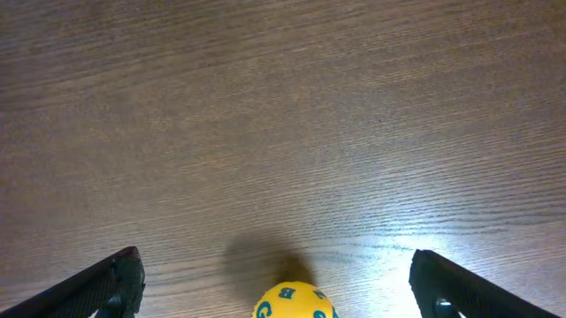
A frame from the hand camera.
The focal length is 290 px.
Work out how far left or right the yellow ball seen at (294,300) is from the claw. In inches, please. Leave out the unit. Count left as positive. -0.3
Robot self-check: advance 4 inches in gripper direction; still short of the yellow ball seen at (294,300)? (yes/no) no
Operator here: in the gripper camera, should I jog up or down to aim at the yellow ball seen at (294,300)? down
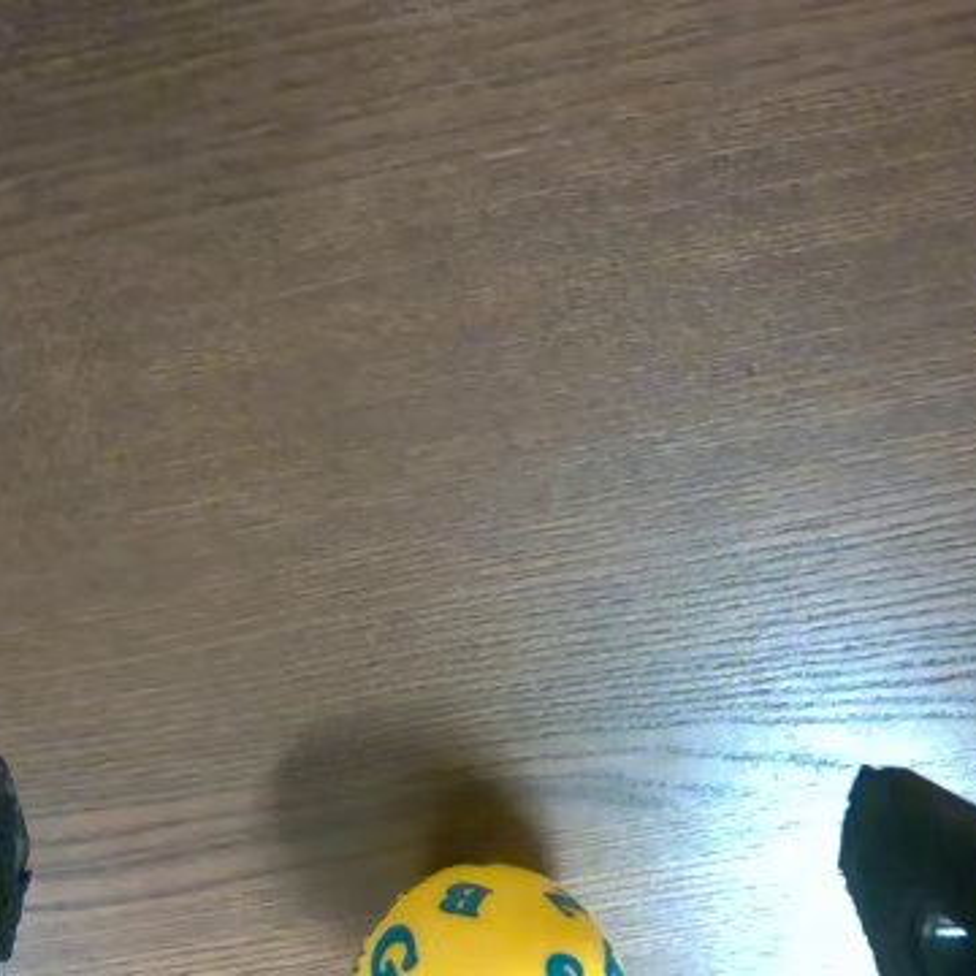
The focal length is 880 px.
Work out how far left or right the yellow ball seen at (486,923) is from the claw. In inches, please. Leave out the unit. Positive means left. -0.3
Robot self-check: advance 3 inches in gripper direction; still short of the yellow ball seen at (486,923)? (yes/no) no
Operator here: in the gripper camera, should I jog up or down to aim at the yellow ball seen at (486,923)? down
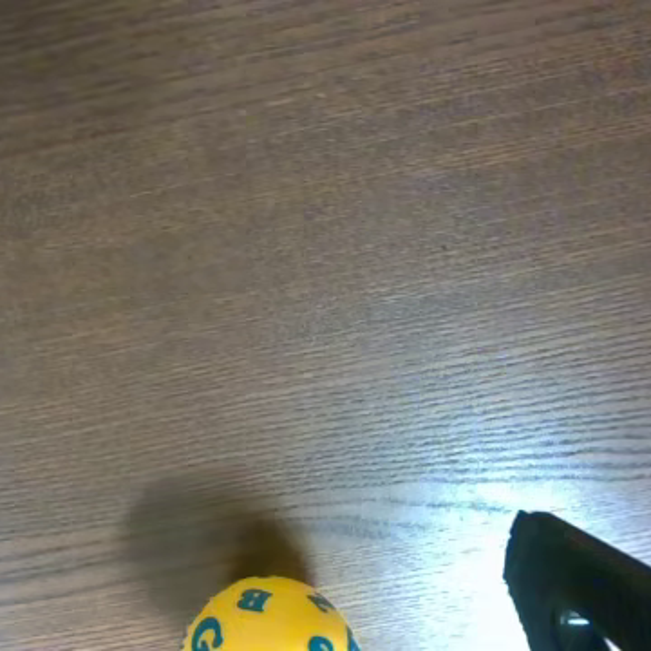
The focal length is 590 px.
Work out how far left or right the yellow ball seen at (268,615) is from the claw. In inches, please. Leave out the unit. Use signs: + is left. -0.3
Robot self-check: advance 4 inches in gripper direction; still short of the yellow ball seen at (268,615)? (yes/no) no
Operator here: in the gripper camera, should I jog up or down to aim at the yellow ball seen at (268,615)? down
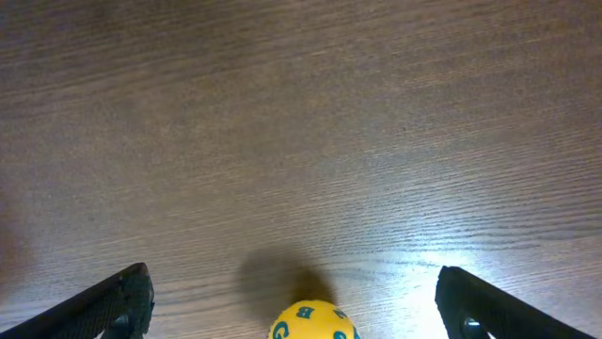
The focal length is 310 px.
Work out how far left or right the yellow ball seen at (312,320) is from the claw. In inches, please. Leave out the unit. Count left as positive. -0.3
Robot self-check: advance 1 inch in gripper direction; still short of the yellow ball seen at (312,320)? (yes/no) yes
Operator here: in the gripper camera, should I jog up or down to aim at the yellow ball seen at (312,320)? down
